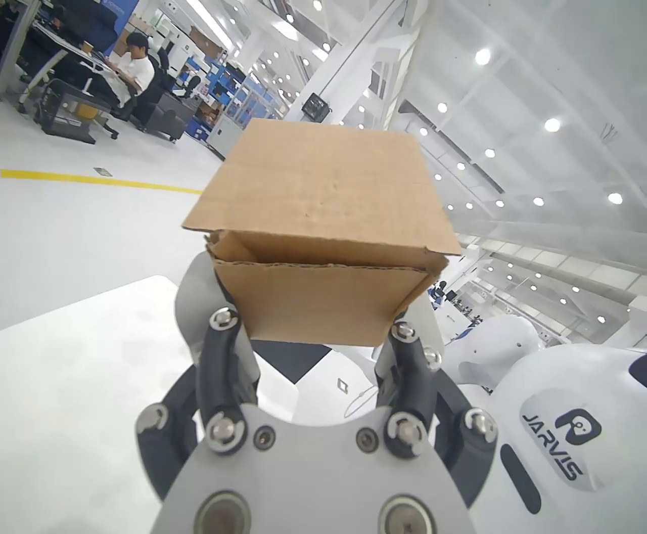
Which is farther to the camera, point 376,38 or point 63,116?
point 376,38

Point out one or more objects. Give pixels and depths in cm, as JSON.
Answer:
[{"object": "carton", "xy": [323, 223], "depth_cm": 7.9}]

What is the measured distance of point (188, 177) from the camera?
3.460 meters

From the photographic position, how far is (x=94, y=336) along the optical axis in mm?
497

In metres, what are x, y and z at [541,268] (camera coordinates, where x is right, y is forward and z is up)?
(6.556, 6.644, 0.046)

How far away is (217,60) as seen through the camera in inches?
244.46

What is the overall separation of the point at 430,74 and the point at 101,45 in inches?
322.74

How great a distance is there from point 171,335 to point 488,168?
10.267m

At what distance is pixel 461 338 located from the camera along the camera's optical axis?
1.558 feet

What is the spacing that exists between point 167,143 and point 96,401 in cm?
472.8

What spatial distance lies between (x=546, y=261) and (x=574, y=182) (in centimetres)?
238.6

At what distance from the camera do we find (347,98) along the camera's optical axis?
241.63 inches

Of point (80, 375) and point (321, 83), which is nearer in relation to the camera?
point (80, 375)

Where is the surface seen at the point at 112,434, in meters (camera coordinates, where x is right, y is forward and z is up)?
(-0.360, 0.396, -0.292)

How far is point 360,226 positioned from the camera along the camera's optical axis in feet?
0.259

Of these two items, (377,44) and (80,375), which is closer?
(80,375)

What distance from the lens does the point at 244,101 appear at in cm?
577.8

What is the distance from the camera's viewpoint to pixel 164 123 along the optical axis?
12.163ft
